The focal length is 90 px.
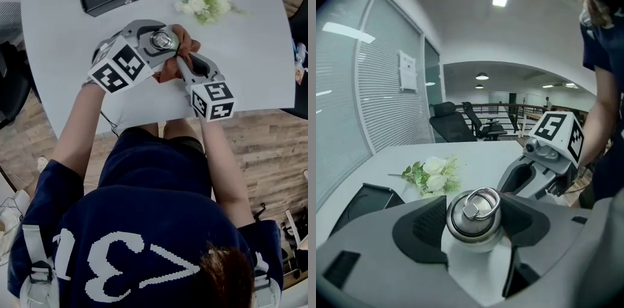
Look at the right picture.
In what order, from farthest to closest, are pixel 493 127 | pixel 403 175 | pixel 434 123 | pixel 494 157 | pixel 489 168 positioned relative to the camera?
pixel 493 127 > pixel 434 123 > pixel 494 157 > pixel 489 168 > pixel 403 175

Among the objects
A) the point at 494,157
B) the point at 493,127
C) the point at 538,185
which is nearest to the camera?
the point at 538,185

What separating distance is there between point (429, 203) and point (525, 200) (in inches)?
3.05

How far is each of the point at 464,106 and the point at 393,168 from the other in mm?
1705

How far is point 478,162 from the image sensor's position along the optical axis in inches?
14.49

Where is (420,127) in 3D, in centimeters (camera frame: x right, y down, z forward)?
(-74.1, -38.7, 123.2)

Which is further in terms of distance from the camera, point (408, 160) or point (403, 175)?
point (408, 160)

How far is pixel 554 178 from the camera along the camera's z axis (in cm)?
10.0

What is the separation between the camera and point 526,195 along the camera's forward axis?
0.11 m

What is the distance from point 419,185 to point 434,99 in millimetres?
2030

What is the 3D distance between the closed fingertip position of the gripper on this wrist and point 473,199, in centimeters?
2.4

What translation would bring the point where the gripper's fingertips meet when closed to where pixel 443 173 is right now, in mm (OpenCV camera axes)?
(-80, 1, 116)

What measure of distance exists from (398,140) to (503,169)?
102.1cm

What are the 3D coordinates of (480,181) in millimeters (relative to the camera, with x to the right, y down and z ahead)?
(35, 87, 281)

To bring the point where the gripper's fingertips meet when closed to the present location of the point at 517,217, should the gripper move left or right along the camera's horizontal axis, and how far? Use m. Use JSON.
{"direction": "right", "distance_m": 0.025}

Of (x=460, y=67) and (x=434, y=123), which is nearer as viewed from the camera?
(x=434, y=123)

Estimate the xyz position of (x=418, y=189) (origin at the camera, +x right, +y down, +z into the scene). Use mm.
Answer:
(-163, 112, 258)

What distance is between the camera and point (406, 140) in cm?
94.1

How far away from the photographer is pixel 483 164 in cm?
34.9

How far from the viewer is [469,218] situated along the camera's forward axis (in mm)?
72

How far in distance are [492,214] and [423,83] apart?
175.7cm

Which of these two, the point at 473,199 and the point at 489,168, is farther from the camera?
the point at 489,168

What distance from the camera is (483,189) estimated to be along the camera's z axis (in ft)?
0.31

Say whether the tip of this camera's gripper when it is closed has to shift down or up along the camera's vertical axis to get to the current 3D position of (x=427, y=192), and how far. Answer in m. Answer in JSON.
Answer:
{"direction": "down", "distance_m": 0.046}

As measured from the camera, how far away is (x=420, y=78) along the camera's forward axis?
40.77 inches

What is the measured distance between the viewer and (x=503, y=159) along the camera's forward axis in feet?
1.21

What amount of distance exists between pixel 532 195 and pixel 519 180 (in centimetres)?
6.6
